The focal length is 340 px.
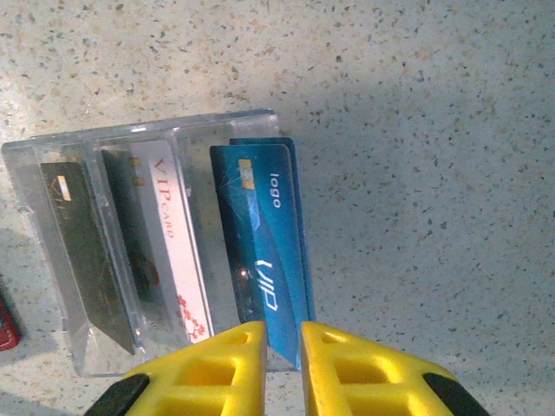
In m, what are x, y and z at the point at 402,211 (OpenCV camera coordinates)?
(0.070, 0.000, 0.191)

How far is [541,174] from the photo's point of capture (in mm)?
193

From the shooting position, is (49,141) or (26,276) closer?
(49,141)

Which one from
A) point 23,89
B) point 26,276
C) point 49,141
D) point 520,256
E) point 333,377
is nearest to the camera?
point 333,377

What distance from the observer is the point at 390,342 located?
21.4 centimetres

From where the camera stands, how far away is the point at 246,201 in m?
0.116

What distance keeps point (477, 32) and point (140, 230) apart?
0.189 metres

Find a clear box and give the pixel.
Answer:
(140,135)

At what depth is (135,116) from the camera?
165 mm

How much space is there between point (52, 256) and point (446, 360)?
0.777 ft

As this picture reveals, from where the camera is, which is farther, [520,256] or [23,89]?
[520,256]

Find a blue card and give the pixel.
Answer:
[261,235]

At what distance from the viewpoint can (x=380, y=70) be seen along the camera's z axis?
6.69 inches

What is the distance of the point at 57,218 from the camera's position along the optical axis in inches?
6.29

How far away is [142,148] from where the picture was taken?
12.6 cm

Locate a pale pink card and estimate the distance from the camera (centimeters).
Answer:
[178, 243], 13.0 centimeters

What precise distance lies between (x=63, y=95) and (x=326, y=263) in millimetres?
159

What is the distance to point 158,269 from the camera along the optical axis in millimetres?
146

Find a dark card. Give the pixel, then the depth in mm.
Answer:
(88, 251), 146 mm

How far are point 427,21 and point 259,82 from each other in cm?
8.9

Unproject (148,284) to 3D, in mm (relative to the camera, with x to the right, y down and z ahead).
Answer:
(-59, 34, 155)
